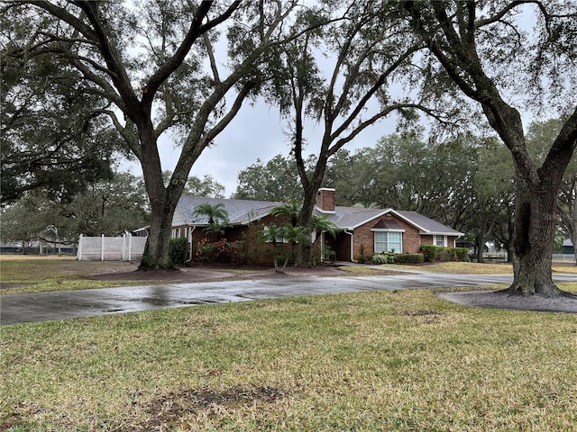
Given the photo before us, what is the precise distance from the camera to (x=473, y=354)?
487 centimetres

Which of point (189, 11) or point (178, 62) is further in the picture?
point (189, 11)

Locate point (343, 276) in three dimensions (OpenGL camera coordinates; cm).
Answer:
(213, -238, -1650)

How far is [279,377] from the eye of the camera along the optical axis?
13.3 feet

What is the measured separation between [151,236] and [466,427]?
1501 cm

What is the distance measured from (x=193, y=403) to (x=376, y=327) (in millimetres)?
3605

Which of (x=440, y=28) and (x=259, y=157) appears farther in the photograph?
(x=259, y=157)

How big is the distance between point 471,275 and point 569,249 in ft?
228

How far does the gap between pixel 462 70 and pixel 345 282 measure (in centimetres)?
719

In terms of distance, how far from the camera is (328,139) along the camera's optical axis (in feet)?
65.1

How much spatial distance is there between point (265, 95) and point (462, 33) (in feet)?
33.0

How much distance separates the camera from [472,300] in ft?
31.1

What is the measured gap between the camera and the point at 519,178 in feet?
32.9

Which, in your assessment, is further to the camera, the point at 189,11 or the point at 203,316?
the point at 189,11

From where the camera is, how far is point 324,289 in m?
11.5

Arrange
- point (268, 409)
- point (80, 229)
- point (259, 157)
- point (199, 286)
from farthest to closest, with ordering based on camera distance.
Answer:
point (259, 157), point (80, 229), point (199, 286), point (268, 409)

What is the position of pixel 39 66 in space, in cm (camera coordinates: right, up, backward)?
(-896, 540, -1518)

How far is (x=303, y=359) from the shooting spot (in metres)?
4.64

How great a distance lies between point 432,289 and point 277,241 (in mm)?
13940

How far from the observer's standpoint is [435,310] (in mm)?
7895

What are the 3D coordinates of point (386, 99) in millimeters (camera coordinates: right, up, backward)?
(4633, 5529, -20000)

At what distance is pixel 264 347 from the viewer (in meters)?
5.14

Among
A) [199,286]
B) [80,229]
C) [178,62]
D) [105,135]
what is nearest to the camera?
[199,286]
